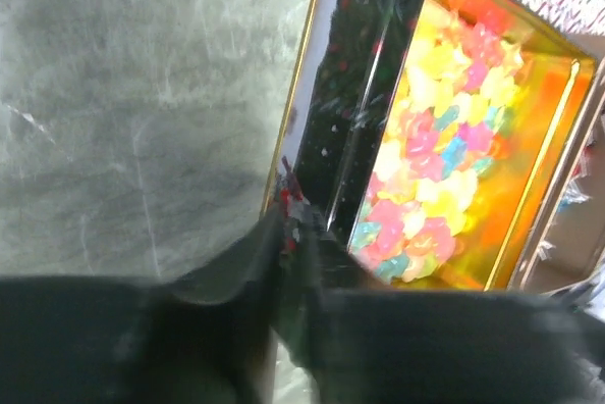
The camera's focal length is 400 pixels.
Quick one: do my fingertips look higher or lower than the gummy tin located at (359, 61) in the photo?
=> Lower.
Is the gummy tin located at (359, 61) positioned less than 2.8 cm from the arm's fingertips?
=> No.
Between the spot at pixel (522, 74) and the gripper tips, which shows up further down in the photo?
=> The gripper tips.
